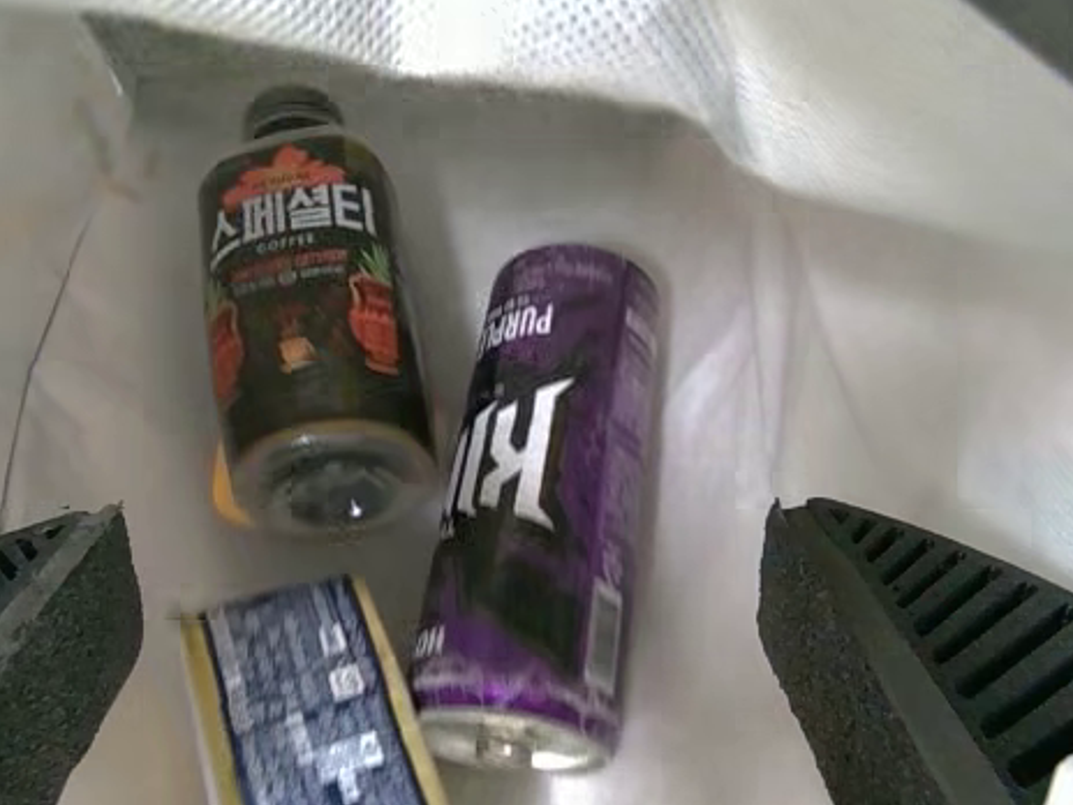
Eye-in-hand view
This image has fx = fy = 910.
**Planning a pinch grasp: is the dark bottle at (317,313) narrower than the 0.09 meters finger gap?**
yes

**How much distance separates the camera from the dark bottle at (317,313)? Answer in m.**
It's about 0.263 meters away.

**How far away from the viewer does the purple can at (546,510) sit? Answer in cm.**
Somewhere near 23.8 centimeters.

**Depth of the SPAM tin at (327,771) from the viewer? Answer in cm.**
It's 20.9 centimeters away.

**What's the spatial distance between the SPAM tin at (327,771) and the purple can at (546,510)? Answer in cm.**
8.4 centimeters

